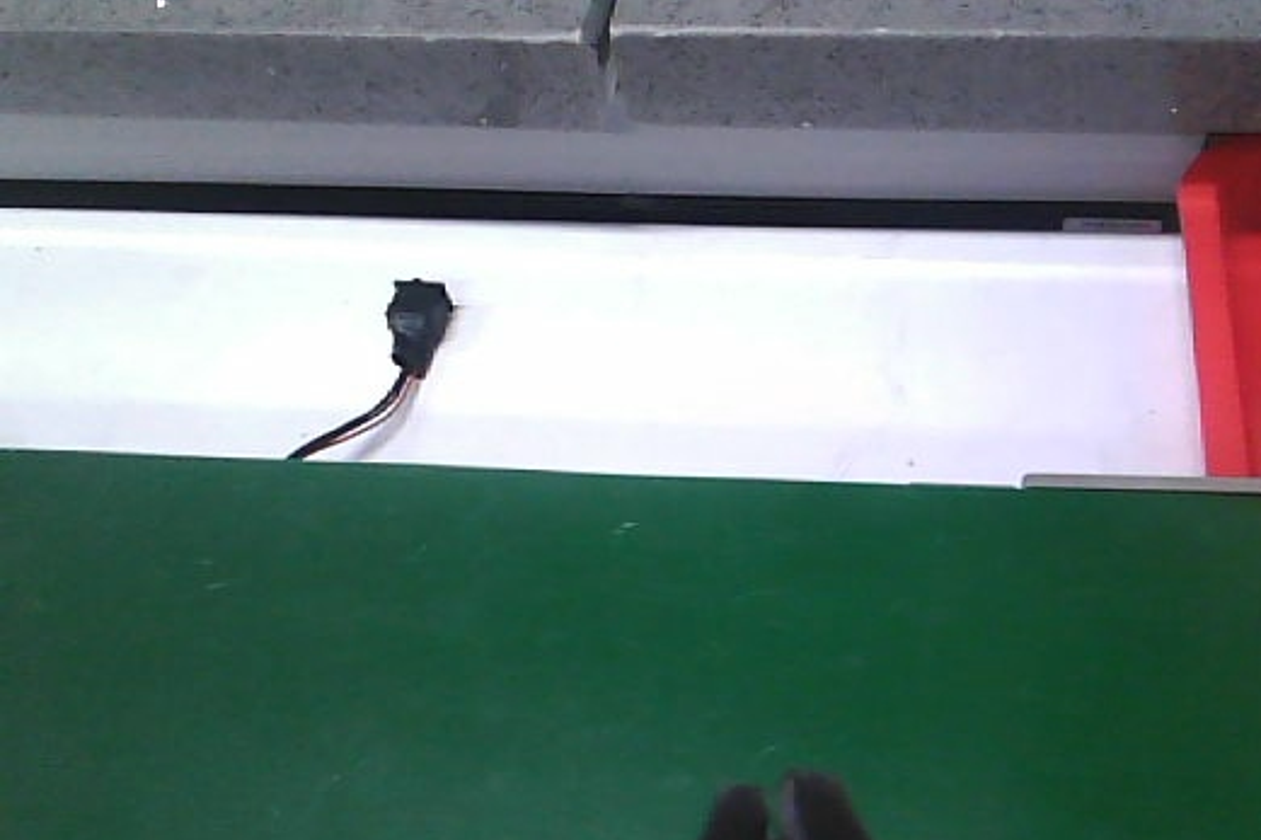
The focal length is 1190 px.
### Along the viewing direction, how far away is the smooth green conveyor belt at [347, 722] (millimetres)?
Approx. 315 millimetres

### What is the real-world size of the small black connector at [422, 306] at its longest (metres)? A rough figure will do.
Approx. 0.04 metres

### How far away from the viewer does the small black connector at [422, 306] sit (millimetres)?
Approx. 471 millimetres

